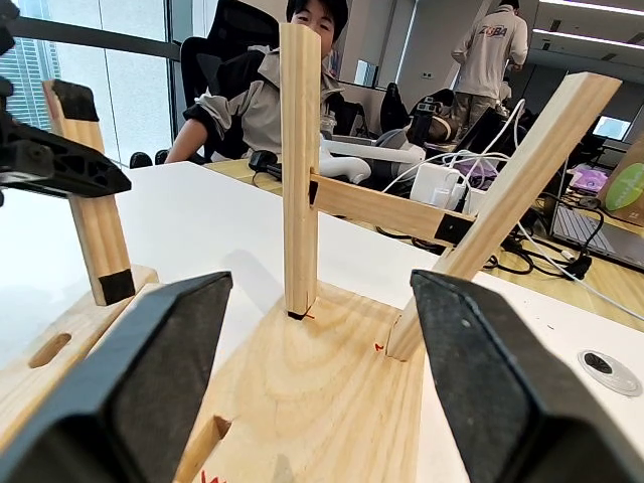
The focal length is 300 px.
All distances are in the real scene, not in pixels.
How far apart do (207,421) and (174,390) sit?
0.412 ft

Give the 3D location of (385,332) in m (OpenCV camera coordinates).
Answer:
(0.056, 0.063, 0.264)

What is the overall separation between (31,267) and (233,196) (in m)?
0.293

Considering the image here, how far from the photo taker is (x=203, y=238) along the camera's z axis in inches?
15.46

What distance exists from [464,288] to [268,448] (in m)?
0.147

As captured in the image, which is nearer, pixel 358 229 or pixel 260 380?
pixel 260 380

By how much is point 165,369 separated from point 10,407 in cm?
17.8

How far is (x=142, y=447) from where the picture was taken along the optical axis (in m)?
0.059

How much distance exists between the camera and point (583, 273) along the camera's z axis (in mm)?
510

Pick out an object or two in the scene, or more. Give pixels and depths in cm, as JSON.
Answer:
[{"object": "board", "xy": [322, 393], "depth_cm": 20.2}]

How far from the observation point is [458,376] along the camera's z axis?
0.238ft

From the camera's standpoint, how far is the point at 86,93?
0.571 feet

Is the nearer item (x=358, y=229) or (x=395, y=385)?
(x=395, y=385)

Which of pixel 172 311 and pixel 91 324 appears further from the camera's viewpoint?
pixel 91 324

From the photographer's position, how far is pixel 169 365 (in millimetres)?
68

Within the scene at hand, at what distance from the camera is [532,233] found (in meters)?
0.668

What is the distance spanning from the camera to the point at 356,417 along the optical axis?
192 mm

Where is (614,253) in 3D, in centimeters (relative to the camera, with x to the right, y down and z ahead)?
(60.8, -1.4, 63.2)
